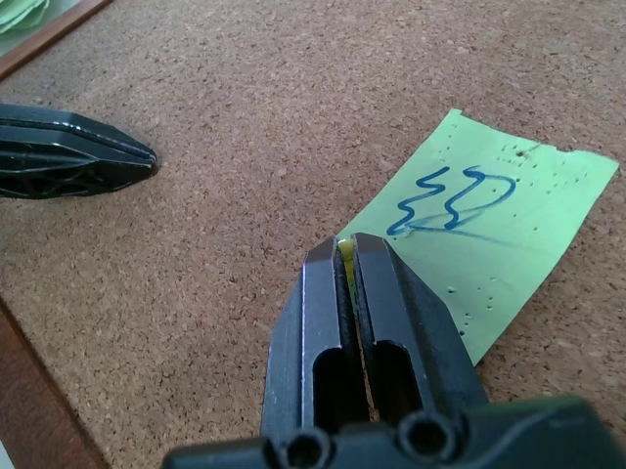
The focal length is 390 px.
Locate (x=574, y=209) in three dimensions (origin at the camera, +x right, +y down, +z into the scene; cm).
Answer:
(8.0, -0.7, 11.4)

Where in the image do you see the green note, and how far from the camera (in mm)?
(489, 235), 115 mm

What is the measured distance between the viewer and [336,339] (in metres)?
0.065

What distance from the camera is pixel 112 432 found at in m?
0.107

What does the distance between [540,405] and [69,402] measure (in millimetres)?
124

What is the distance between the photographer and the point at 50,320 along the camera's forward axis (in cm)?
12.7

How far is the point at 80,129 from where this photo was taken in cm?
13.5

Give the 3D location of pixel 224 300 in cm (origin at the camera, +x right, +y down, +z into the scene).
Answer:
(-2.6, 2.1, 12.0)

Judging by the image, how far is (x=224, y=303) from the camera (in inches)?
4.73

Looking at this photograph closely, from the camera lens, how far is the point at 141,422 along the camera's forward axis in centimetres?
10.7

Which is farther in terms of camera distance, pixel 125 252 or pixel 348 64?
pixel 348 64

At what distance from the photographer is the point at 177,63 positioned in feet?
0.597

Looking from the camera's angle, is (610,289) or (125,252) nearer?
(610,289)

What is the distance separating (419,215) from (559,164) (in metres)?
0.048

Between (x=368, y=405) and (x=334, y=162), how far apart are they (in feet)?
0.311

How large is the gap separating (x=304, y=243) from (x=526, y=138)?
3.35 inches

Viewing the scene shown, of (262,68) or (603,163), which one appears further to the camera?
(262,68)

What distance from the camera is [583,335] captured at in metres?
0.100
